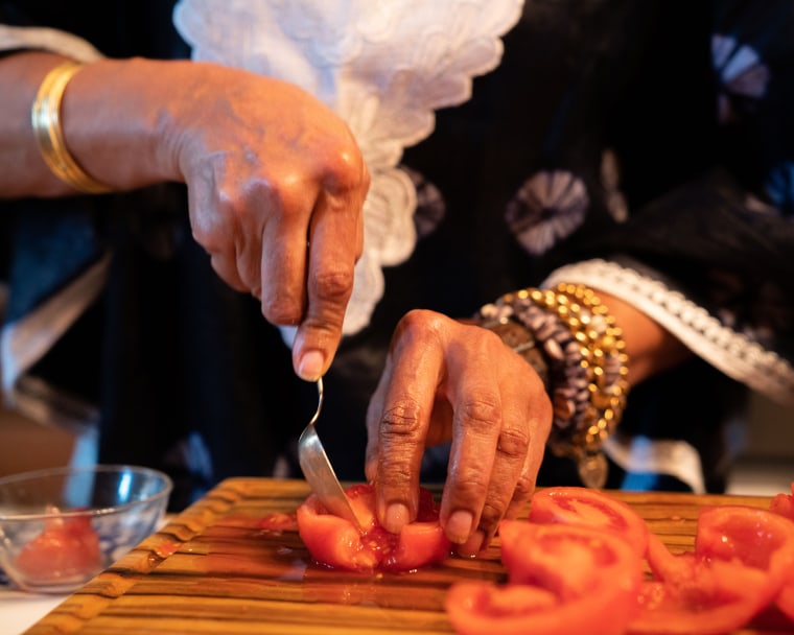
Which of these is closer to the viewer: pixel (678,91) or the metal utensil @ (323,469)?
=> metal utensil @ (323,469)
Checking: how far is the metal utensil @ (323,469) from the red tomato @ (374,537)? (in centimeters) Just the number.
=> 3.7
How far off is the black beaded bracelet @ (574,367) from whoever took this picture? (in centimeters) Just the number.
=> 60.9
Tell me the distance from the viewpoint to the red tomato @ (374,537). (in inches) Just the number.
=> 21.5
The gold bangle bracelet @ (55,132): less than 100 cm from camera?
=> yes
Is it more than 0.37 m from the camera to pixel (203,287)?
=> yes
